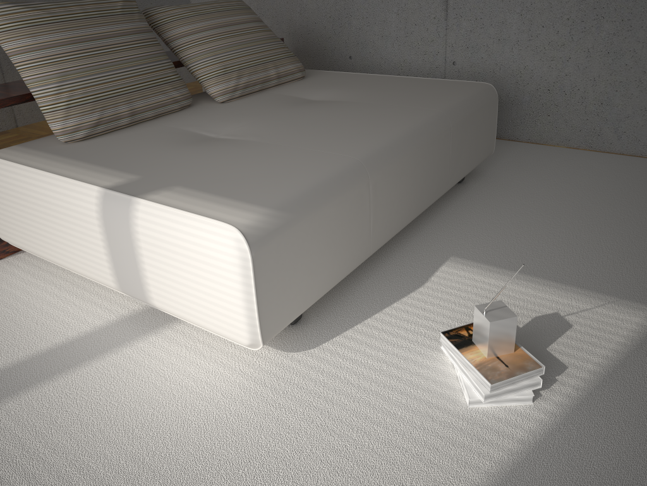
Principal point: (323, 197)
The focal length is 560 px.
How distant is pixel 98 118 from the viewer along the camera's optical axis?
252 centimetres

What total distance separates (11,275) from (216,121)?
1.15 m

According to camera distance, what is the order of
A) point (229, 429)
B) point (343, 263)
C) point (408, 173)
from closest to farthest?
1. point (229, 429)
2. point (343, 263)
3. point (408, 173)

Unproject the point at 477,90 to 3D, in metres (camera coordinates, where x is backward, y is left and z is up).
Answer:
(-3.04, -0.84, 0.58)

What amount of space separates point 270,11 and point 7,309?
325cm

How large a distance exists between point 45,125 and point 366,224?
390 centimetres

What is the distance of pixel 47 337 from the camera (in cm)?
203

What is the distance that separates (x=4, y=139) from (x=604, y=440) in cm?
471

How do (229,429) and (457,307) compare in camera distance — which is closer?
(229,429)

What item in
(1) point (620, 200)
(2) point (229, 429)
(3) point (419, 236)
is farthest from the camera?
(1) point (620, 200)

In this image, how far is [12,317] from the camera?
7.09 feet

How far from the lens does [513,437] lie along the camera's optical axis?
150cm

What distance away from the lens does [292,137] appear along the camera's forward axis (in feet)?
7.86

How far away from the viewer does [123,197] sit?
1876 mm

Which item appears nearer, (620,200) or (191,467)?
(191,467)

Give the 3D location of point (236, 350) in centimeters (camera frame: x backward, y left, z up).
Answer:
(-191, 30, -52)

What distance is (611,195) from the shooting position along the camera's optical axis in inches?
115

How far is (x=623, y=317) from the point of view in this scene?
196cm

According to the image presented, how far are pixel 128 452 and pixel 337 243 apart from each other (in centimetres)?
91

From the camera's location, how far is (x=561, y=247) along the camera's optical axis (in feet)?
8.00

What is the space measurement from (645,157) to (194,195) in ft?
9.44

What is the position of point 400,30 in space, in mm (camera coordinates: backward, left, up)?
(-4046, -561, 1216)

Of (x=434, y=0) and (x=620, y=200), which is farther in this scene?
(x=434, y=0)
